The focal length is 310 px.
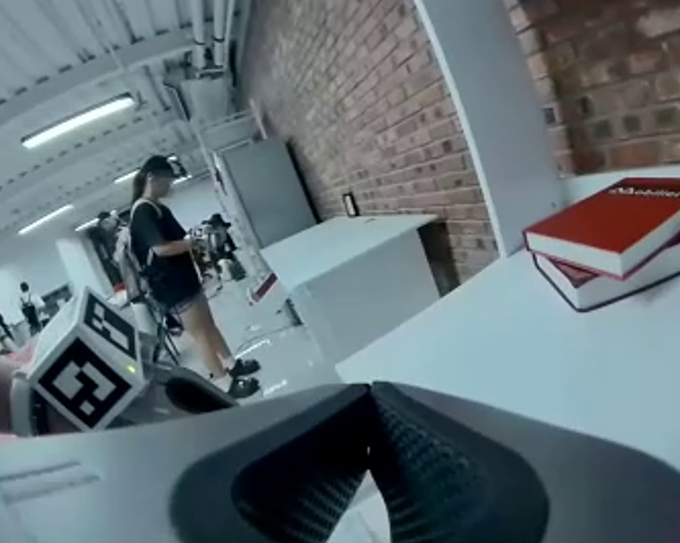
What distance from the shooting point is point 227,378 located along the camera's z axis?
189.7cm

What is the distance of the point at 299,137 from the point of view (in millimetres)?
2148

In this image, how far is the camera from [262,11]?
1676 mm

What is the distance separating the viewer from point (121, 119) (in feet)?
10.124

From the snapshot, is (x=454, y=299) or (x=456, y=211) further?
(x=456, y=211)

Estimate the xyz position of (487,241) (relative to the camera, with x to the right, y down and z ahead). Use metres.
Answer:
(0.492, -0.093, 0.952)

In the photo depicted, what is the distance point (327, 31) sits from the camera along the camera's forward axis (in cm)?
115.0

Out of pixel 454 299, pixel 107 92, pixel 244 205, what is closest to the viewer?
pixel 454 299

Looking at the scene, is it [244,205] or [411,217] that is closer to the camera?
[411,217]

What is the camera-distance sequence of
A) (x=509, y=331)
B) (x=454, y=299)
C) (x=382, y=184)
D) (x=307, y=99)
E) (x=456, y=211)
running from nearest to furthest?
(x=509, y=331), (x=454, y=299), (x=456, y=211), (x=382, y=184), (x=307, y=99)

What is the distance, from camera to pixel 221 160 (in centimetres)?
218.2

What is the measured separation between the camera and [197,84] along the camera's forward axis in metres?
2.909

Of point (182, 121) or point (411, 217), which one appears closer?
point (411, 217)

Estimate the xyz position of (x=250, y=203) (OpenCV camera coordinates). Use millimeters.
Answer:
(-699, -517, 2294)

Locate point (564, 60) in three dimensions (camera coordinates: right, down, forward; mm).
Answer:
(464, -432, 447)

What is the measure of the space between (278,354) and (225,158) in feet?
4.948

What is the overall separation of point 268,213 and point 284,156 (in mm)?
484

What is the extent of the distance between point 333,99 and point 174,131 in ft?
10.284

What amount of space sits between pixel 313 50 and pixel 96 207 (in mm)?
3867

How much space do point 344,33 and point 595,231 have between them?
1.257 metres

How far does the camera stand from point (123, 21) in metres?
1.761

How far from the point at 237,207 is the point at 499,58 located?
7.021 feet

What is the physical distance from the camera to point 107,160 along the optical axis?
3.452 meters
